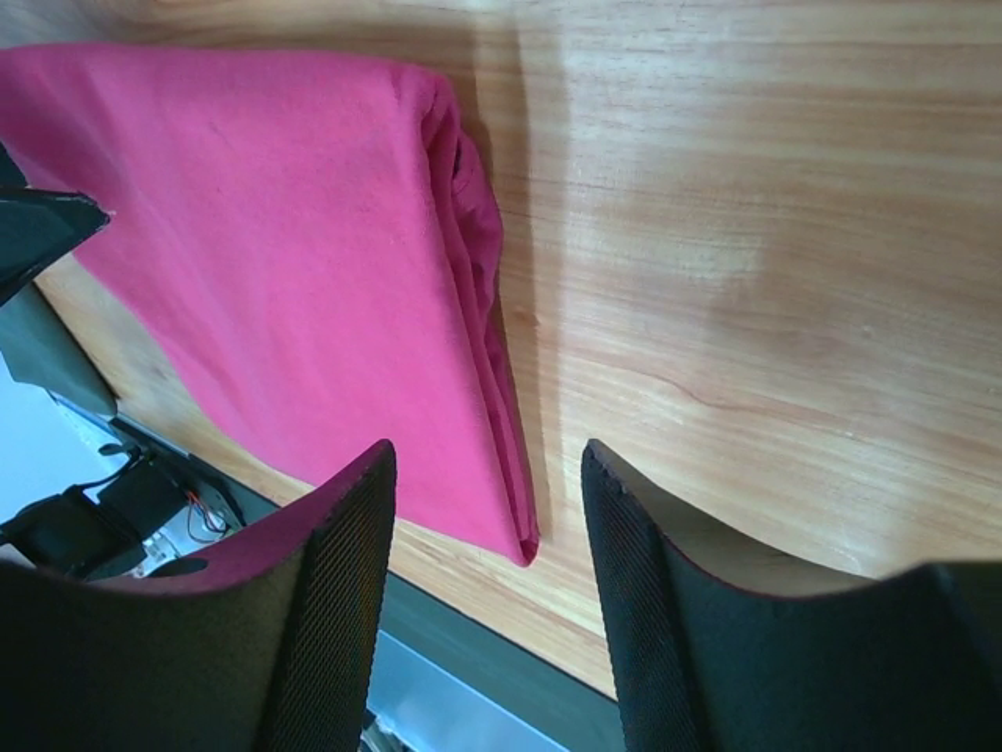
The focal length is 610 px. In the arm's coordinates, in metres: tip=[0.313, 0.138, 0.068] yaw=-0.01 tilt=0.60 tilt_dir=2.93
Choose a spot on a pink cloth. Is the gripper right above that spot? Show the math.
Pink cloth: at (301, 242)
Spot straight below the gripper: (590, 339)
Gap right in the image ≈ -0.087 m
Gap up in the image ≈ 0.019 m
Image right, in the arm's axes = (cos(yaw), sin(yaw)) = (cos(-0.01), sin(-0.01)) = (1.000, -0.010)
Image up, in the arm's axes = (-sin(yaw), cos(yaw)) = (0.010, 1.000)
Move = gap right * image right + gap up * image up = -0.087 * (1.000, -0.010) + 0.019 * (0.010, 1.000) = (-0.087, 0.020) m
Target = tip + move = (0.313, 0.138) + (-0.087, 0.020) = (0.226, 0.158) m
Distance to move = sqrt((-0.087)^2 + 0.020^2) = 0.089 m
Lined up (within 0.02 m)? 0.089 >= 0.02, so no
